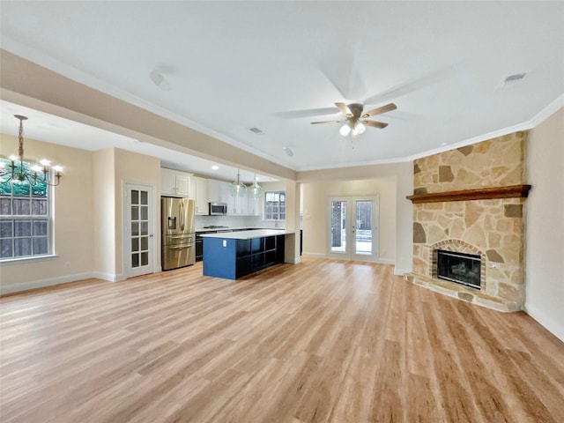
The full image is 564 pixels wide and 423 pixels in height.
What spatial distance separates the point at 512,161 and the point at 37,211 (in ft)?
26.5

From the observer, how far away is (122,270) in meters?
5.12

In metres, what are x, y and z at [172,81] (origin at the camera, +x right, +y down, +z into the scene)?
(-1.02, -1.21, 2.32)

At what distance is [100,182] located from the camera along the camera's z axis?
17.0ft

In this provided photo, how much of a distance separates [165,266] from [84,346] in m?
3.47

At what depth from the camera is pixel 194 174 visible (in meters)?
7.53

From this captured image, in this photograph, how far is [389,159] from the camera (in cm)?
560

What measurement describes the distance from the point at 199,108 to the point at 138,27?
127 centimetres

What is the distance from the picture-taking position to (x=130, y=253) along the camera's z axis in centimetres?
529

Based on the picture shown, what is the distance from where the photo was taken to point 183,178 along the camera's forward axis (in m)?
6.75

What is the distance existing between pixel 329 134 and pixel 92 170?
16.2 ft

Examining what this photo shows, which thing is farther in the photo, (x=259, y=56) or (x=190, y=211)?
(x=190, y=211)

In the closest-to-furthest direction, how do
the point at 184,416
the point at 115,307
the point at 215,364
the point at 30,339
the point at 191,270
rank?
the point at 184,416
the point at 215,364
the point at 30,339
the point at 115,307
the point at 191,270

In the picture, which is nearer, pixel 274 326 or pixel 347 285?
pixel 274 326

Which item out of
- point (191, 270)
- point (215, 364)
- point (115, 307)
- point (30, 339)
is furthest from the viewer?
point (191, 270)

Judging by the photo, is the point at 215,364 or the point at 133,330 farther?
the point at 133,330

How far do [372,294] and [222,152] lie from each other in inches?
137

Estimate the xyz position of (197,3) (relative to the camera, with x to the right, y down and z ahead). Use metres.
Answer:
(-0.50, -1.23, 1.47)

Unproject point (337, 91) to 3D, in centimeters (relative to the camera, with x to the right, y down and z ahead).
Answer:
(54, -119, 246)

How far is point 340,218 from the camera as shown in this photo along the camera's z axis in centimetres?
768

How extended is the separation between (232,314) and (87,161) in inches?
179

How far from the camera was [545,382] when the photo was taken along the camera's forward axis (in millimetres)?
2057

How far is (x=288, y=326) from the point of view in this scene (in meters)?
3.04
